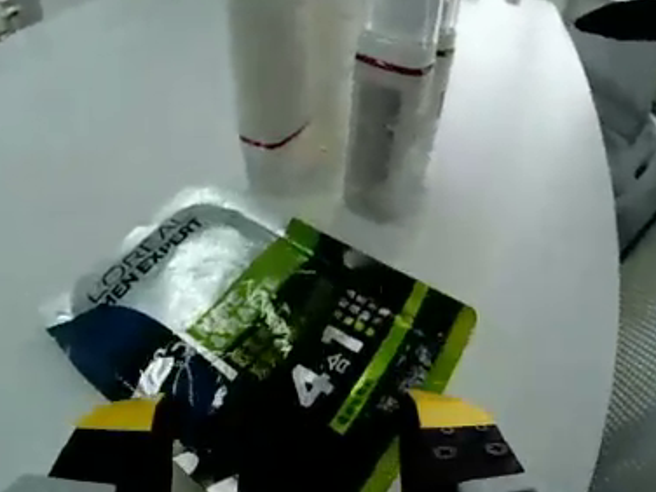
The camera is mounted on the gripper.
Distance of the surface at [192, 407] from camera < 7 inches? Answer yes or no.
Yes
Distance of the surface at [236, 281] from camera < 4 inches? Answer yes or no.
No
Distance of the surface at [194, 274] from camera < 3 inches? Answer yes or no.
No
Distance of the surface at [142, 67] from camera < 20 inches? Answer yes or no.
Yes
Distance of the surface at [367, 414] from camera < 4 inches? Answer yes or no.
No
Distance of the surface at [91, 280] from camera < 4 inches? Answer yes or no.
No
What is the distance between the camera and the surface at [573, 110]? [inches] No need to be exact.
Approx. 13 inches
